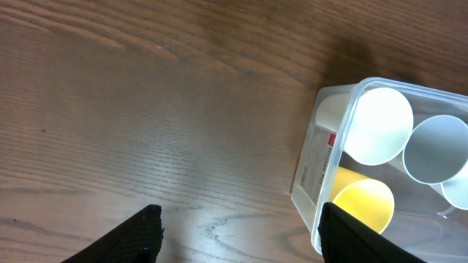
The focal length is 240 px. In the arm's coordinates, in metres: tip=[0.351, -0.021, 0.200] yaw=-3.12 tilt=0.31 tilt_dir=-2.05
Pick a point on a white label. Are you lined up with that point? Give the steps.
White label: pixel (322, 142)
Spot straight below the gripper: (209, 128)
Error right in the image ≈ 0.120 m
Error up in the image ≈ -0.006 m
Image right, in the arm's axes = (cos(yaw), sin(yaw)) = (cos(-3.12), sin(-3.12)) = (-1.000, -0.022)
Image up, in the arm's axes = (-sin(yaw), cos(yaw)) = (0.022, -1.000)
Move = error right · image right + error up · image up = 0.120 · (-1.000, -0.022) + (-0.006) · (0.022, -1.000) = (-0.120, 0.003) m
New position = tip + move = (0.351, -0.021) + (-0.120, 0.003) = (0.231, -0.018) m
Distance to move = √((-0.120)² + 0.003²) = 0.120 m
Lined up (within 0.02 m)? 0.120 ≥ 0.02, so no
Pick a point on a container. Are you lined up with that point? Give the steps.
Container: pixel (426, 230)
Spot straight below the gripper: (209, 128)
Error right in the image ≈ 0.350 m
Error up in the image ≈ -0.174 m
Image right, in the arm's axes = (cos(yaw), sin(yaw)) = (cos(-3.12), sin(-3.12)) = (-1.000, -0.022)
Image up, in the arm's axes = (-sin(yaw), cos(yaw)) = (0.022, -1.000)
Move = error right · image right + error up · image up = 0.350 · (-1.000, -0.022) + (-0.174) · (0.022, -1.000) = (-0.354, 0.166) m
New position = tip + move = (0.351, -0.021) + (-0.354, 0.166) = (-0.003, 0.145) m
Distance to move = √((-0.354)² + 0.166²) = 0.391 m
Lined up (within 0.02 m)? 0.391 ≥ 0.02, so no
